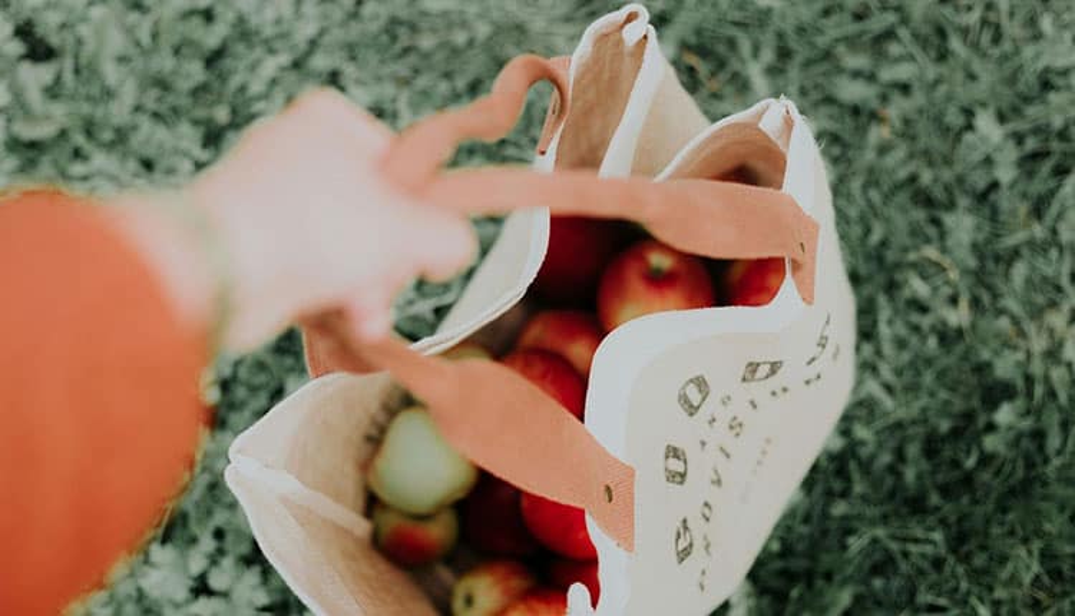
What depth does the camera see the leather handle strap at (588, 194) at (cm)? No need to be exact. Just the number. 77
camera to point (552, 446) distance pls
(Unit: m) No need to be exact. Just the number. 0.87
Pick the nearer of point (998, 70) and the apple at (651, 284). apple at (651, 284)
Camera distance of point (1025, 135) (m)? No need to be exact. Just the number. 1.40
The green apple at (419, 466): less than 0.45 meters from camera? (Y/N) N.
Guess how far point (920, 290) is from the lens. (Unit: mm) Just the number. 1365
